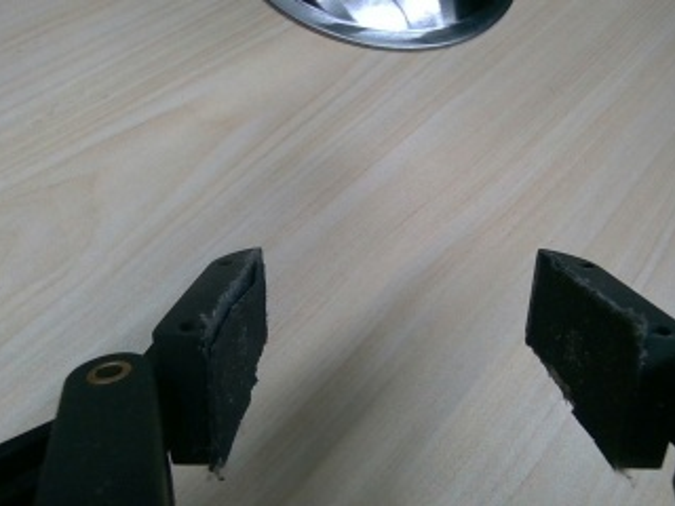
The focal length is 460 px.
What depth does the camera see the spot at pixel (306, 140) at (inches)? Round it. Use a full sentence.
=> Relative to the camera, the spot at pixel (306, 140) sits at a depth of 7 in.
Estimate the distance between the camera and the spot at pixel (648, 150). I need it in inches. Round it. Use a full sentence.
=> From the viewpoint of this photo, the spot at pixel (648, 150) is 8 in away.
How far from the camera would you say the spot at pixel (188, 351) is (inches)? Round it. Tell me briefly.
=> The spot at pixel (188, 351) sits 3 in from the camera.
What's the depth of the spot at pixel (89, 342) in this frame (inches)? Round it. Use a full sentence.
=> The camera is separated from the spot at pixel (89, 342) by 6 in.
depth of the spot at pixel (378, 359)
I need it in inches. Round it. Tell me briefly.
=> The depth at the spot at pixel (378, 359) is 6 in.
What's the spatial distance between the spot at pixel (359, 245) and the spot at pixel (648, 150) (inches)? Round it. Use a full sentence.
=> Going straight from the spot at pixel (359, 245) to the spot at pixel (648, 150) covers 6 in.
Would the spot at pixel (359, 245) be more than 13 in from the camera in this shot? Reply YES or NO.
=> NO
